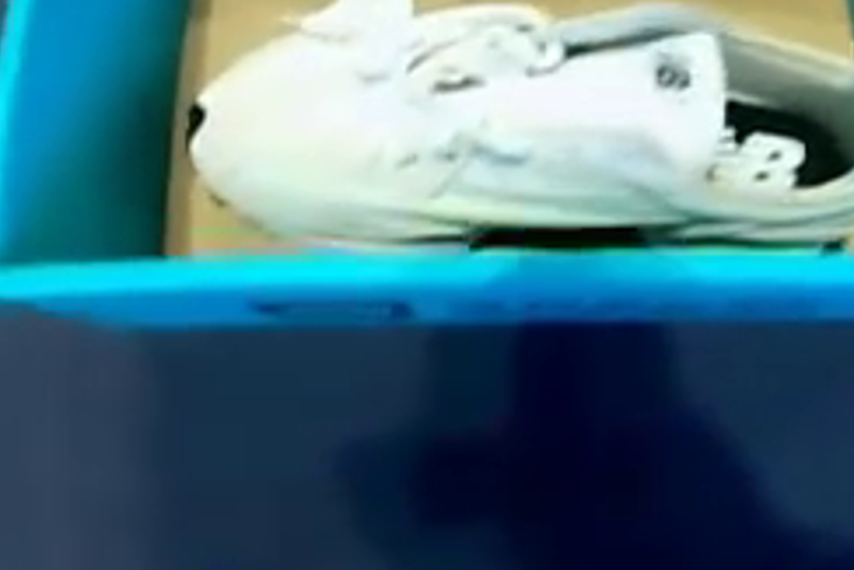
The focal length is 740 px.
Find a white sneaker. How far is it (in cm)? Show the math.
Position in the image: (379, 127)
Edges: (565, 22), (565, 229)
Size in the image = 229 - 22 = 207 px
Actual size ~ 7.3 cm
Distance = focal length * actual size / size in the image = 740 * 7.3 / 207 = 26.1 cm
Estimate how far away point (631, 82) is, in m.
0.231
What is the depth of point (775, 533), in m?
0.332
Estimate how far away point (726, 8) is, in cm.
34.4
